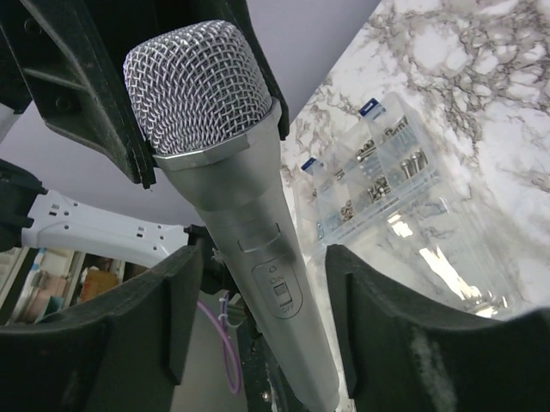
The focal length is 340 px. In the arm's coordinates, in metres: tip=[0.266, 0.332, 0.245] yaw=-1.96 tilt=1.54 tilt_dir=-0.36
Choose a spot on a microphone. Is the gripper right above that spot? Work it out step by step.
Microphone: at (207, 113)
Spot straight below the gripper: (496, 342)
Error right in the image ≈ 0.046 m, after correcting for the viewing angle (in raw pixels, the point is left of the landing spot)
Error up in the image ≈ 0.005 m
Image right, in the arm's axes = (cos(yaw), sin(yaw)) = (cos(-1.96), sin(-1.96)) = (-0.379, -0.925)
Image up, in the arm's axes = (-sin(yaw), cos(yaw)) = (0.925, -0.379)
Move = error right · image right + error up · image up = 0.046 · (-0.379, -0.925) + 0.005 · (0.925, -0.379) = (-0.013, -0.044) m
Target = tip + move = (0.266, 0.332) + (-0.013, -0.044) = (0.253, 0.288) m
Length of the move = √((-0.013)² + (-0.044)²) = 0.046 m
Lined up (within 0.02 m)? 0.046 ≥ 0.02, so no
